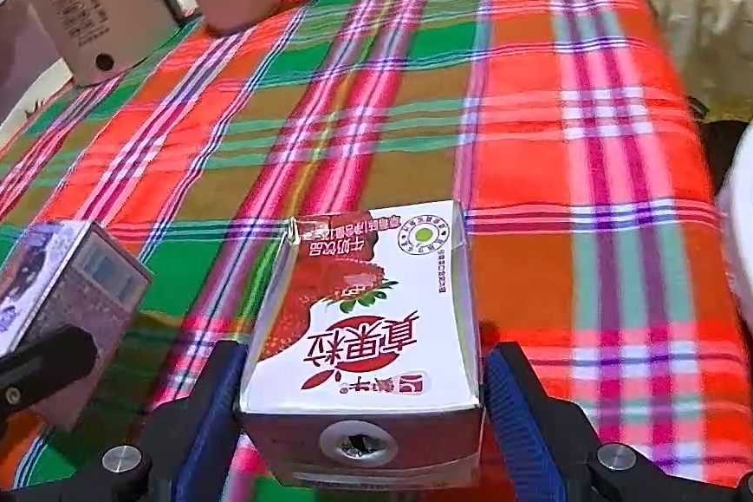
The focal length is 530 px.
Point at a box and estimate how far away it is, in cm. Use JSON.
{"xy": [363, 373], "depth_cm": 10.6}
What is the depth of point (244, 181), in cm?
28.4
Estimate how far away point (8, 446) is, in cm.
19.5
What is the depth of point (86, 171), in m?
0.355
